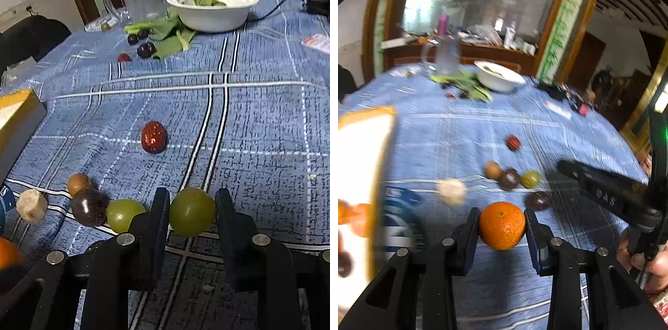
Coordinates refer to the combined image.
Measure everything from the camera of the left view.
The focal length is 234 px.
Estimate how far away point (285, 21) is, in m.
0.341
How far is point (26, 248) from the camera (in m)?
0.144
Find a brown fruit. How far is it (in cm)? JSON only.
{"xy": [78, 183], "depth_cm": 16.3}
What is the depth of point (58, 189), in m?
0.183
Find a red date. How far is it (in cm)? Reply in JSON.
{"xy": [153, 137], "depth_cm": 18.8}
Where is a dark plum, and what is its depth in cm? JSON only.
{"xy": [88, 206], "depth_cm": 14.5}
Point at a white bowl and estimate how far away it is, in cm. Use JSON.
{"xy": [212, 9], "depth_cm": 29.1}
